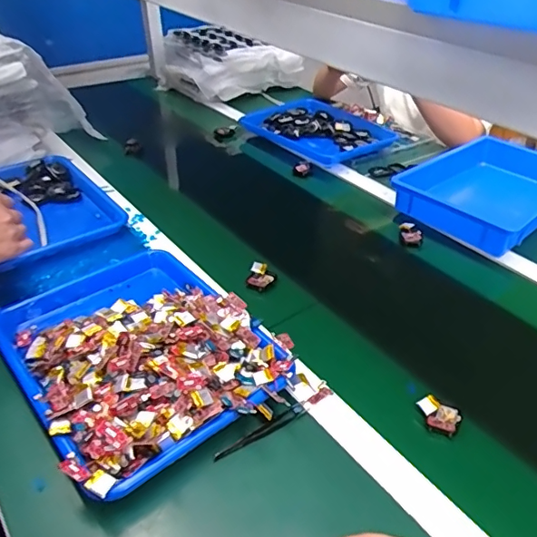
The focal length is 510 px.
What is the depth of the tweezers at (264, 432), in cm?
55.1
